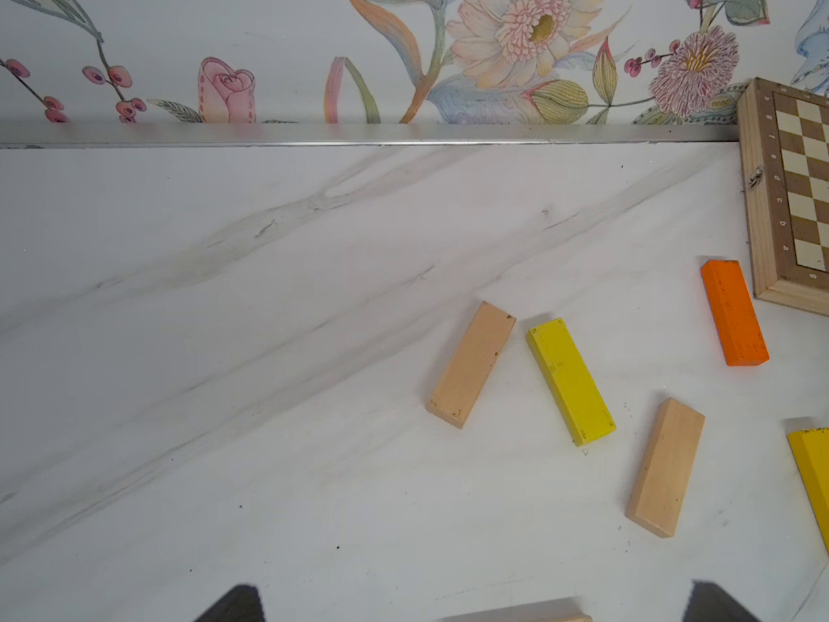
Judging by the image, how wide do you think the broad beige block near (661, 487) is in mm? 34mm.
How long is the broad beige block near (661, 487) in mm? 89mm.
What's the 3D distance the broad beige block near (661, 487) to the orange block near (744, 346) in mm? 138mm.
